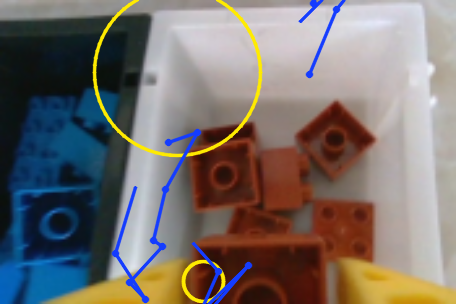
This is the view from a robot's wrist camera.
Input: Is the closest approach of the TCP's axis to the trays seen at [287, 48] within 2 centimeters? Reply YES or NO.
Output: NO
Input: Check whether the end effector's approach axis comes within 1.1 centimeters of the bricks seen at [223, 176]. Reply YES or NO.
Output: NO
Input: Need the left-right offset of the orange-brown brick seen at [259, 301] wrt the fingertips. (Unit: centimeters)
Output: left: 0.1 centimeters
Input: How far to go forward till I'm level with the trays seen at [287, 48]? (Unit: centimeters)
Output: roughly 9.9 centimeters
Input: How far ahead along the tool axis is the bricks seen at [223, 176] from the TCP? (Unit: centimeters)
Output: roughly 8.2 centimeters
